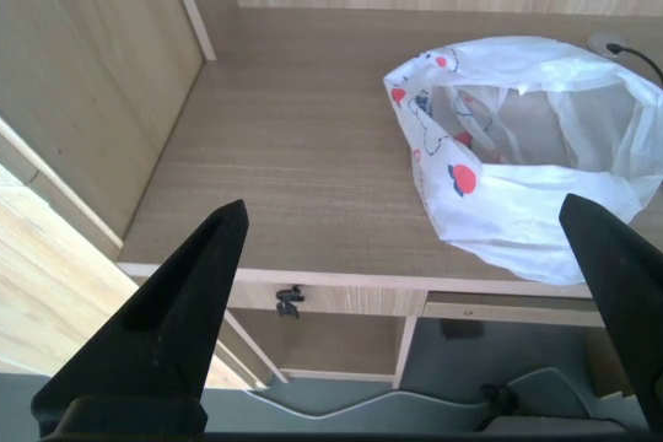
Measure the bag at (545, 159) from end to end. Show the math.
Real size ≈ 29.1 cm
Endpoints: (385, 79), (642, 208)
Size in the image = √((642 - 385)² + (208 - 79)²) = 288 px
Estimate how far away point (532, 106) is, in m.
0.519
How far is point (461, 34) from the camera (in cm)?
61.9
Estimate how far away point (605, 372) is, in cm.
96.3
